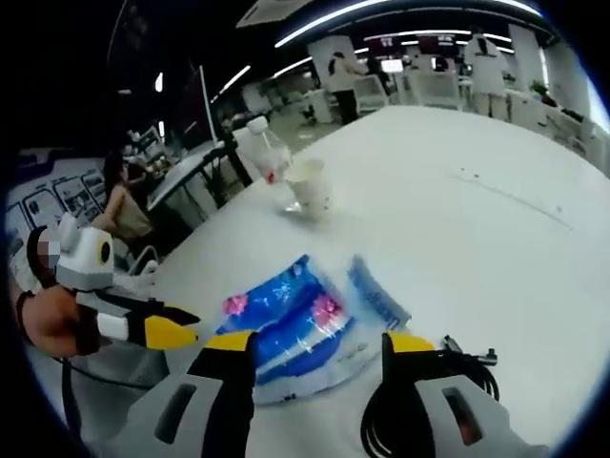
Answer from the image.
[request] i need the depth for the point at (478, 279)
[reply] 17 cm
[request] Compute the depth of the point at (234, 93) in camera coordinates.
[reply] 357 cm
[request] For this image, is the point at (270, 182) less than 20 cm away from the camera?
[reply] nope
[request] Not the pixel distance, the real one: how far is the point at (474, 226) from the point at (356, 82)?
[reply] 270 cm
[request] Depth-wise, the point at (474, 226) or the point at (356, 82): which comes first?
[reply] the point at (474, 226)
